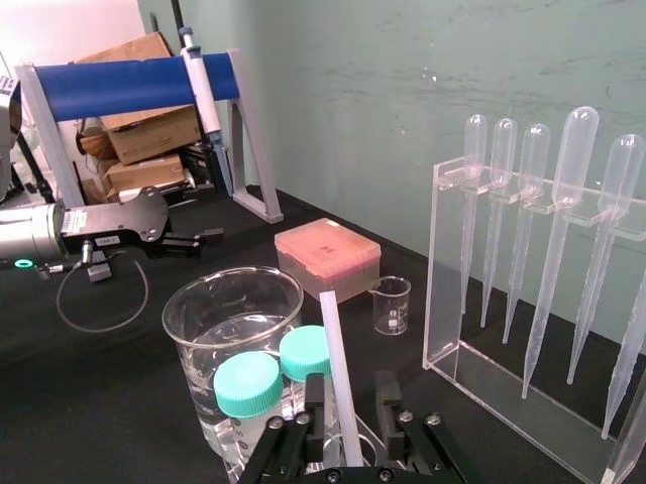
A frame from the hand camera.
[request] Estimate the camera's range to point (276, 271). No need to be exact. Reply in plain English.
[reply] Measured from the camera, point (276, 271) is 31 cm away.
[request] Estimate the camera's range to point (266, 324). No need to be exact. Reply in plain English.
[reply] Measured from the camera, point (266, 324) is 30 cm away.
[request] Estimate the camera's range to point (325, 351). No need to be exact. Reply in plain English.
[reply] Measured from the camera, point (325, 351) is 21 cm away.
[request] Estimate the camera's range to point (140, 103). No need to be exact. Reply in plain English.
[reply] Measured from the camera, point (140, 103) is 56 cm away.
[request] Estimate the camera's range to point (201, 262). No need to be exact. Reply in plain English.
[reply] Measured from the camera, point (201, 262) is 58 cm away.
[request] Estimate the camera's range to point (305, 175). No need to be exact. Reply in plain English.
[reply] Measured from the camera, point (305, 175) is 131 cm away.
